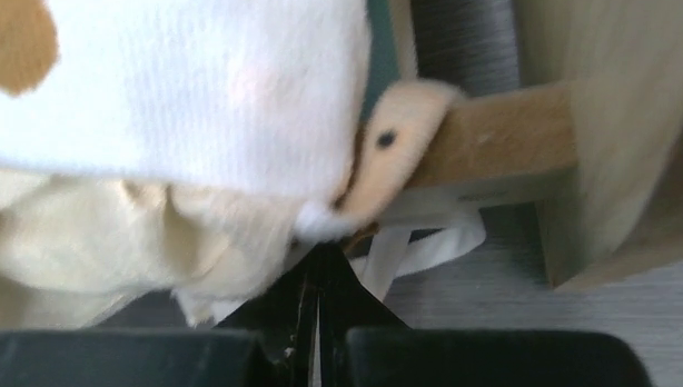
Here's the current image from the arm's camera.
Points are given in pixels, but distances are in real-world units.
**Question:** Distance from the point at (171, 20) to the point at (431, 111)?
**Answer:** approximately 2.0in

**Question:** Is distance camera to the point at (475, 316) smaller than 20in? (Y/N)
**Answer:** Y

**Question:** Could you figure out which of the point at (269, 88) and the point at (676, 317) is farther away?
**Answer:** the point at (676, 317)

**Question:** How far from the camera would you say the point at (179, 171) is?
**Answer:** approximately 3.6in

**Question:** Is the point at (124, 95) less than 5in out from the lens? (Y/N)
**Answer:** Y

